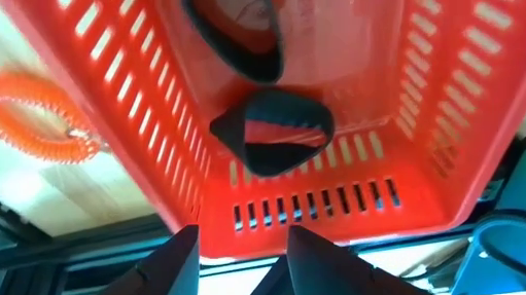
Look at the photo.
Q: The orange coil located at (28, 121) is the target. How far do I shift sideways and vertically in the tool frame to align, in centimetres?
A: Left 10.3 centimetres, then up 2.7 centimetres.
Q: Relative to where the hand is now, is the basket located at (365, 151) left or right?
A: Right.
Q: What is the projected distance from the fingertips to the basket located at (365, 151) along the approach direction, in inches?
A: 2.3 inches.
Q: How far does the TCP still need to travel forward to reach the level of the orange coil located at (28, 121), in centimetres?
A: 6.6 centimetres.
